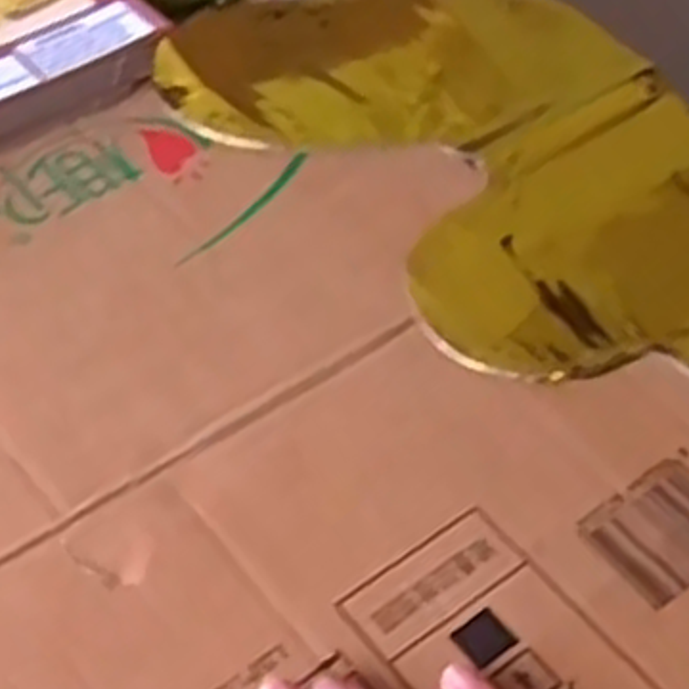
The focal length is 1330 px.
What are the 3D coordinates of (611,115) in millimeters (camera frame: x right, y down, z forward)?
(118, -102, 597)

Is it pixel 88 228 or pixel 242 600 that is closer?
pixel 242 600

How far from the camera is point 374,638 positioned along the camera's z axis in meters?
0.431

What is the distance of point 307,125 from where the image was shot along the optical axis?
1.952 ft

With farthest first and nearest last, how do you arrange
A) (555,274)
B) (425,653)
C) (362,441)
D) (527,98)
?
1. (527,98)
2. (555,274)
3. (362,441)
4. (425,653)

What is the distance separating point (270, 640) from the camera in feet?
1.394

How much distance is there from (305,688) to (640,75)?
357mm

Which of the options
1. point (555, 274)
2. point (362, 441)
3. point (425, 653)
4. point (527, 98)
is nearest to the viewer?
point (425, 653)

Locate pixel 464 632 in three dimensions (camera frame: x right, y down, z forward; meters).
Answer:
(0.039, 0.094, 0.437)

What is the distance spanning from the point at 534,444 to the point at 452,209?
0.120 metres

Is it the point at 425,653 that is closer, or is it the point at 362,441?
the point at 425,653

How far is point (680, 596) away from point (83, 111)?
1.063 ft

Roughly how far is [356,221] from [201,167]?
0.075 metres

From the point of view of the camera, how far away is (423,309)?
52.3cm

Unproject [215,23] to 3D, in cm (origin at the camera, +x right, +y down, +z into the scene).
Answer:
(-6.4, -15.9, 65.3)

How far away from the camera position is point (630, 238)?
0.550 meters

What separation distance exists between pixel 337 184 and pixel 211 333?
4.04 inches

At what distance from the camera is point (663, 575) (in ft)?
1.513

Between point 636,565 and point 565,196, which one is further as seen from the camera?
point 565,196

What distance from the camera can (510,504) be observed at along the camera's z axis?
1.537 feet

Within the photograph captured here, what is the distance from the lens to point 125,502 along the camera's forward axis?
17.71 inches

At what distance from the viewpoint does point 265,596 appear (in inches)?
17.13

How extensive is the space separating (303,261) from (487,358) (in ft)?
0.280
